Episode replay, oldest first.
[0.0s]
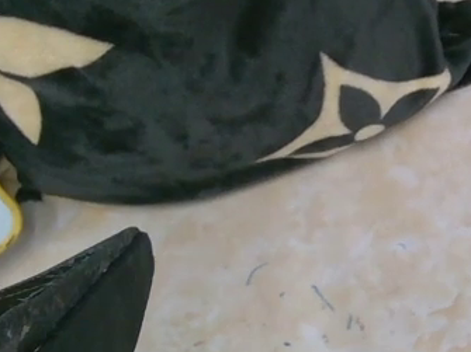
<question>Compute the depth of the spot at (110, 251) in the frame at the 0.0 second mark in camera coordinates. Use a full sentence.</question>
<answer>The range from the camera to the spot at (110, 251) in the frame at the 0.0 second mark is 12.9 centimetres.</answer>
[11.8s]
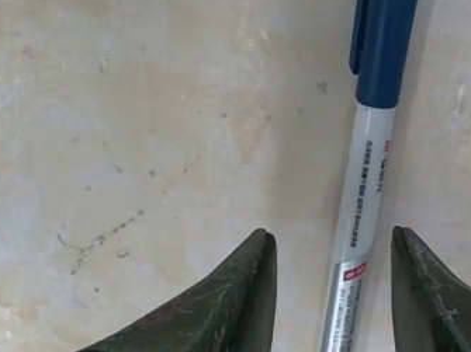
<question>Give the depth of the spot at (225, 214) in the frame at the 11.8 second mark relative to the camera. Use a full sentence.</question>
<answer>As far as I can tell, the spot at (225, 214) in the frame at the 11.8 second mark is 17.7 centimetres from the camera.</answer>
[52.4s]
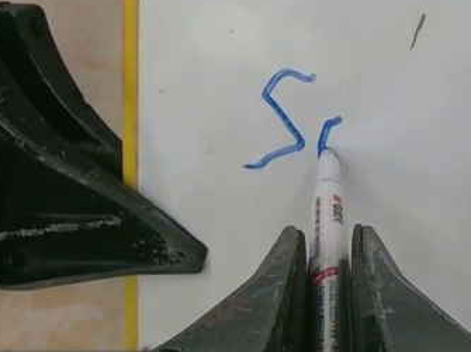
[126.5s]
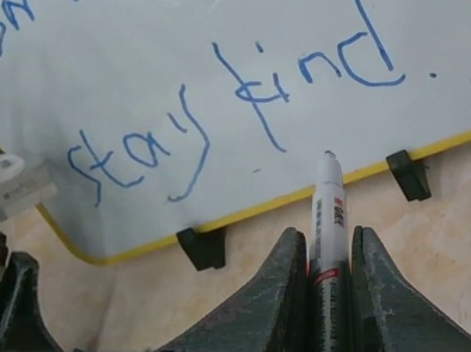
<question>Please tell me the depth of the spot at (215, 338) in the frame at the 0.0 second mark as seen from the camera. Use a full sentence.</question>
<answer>Along the camera's viewing axis, the spot at (215, 338) in the frame at the 0.0 second mark is 43.0 centimetres out.</answer>
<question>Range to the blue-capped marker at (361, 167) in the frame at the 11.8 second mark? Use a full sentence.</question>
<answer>The estimated depth of the blue-capped marker at (361, 167) in the frame at the 11.8 second mark from the camera is 15.8 centimetres.</answer>
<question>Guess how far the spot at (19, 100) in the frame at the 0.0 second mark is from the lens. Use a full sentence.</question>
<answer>From where the picture was taken, the spot at (19, 100) in the frame at the 0.0 second mark is about 41.9 centimetres away.</answer>
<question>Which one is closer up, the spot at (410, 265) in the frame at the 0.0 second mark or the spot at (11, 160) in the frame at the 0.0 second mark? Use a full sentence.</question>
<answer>Measured from the camera, the closer of the spot at (410, 265) in the frame at the 0.0 second mark and the spot at (11, 160) in the frame at the 0.0 second mark is the spot at (410, 265) in the frame at the 0.0 second mark.</answer>
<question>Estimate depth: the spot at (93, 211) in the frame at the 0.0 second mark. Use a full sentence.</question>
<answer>The spot at (93, 211) in the frame at the 0.0 second mark is at a depth of 52.2 centimetres.</answer>
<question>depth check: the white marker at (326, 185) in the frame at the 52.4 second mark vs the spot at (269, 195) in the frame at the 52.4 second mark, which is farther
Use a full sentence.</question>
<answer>Between the white marker at (326, 185) in the frame at the 52.4 second mark and the spot at (269, 195) in the frame at the 52.4 second mark, the greater distance from the camera belongs to the spot at (269, 195) in the frame at the 52.4 second mark.</answer>
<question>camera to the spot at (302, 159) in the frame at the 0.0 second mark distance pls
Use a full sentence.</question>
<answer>From where the picture was taken, the spot at (302, 159) in the frame at the 0.0 second mark is about 46.7 centimetres away.</answer>
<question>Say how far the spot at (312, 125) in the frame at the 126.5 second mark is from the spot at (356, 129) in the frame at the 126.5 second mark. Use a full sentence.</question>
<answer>The distance separating the spot at (312, 125) in the frame at the 126.5 second mark and the spot at (356, 129) in the frame at the 126.5 second mark is roughly 2.6 centimetres.</answer>
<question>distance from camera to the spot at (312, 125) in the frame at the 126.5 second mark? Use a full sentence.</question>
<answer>Measured from the camera, the spot at (312, 125) in the frame at the 126.5 second mark is 36.0 centimetres away.</answer>
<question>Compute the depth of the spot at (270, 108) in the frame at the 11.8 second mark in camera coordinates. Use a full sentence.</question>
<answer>The spot at (270, 108) in the frame at the 11.8 second mark appears at a camera distance of 16.2 centimetres.</answer>
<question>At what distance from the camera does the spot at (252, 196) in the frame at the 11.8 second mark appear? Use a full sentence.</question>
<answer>The camera depth at the spot at (252, 196) in the frame at the 11.8 second mark is 17.4 centimetres.</answer>
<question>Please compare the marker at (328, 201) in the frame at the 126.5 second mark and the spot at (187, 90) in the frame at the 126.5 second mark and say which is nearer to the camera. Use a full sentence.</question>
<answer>Between the marker at (328, 201) in the frame at the 126.5 second mark and the spot at (187, 90) in the frame at the 126.5 second mark, the one that comes first in depth is the marker at (328, 201) in the frame at the 126.5 second mark.</answer>
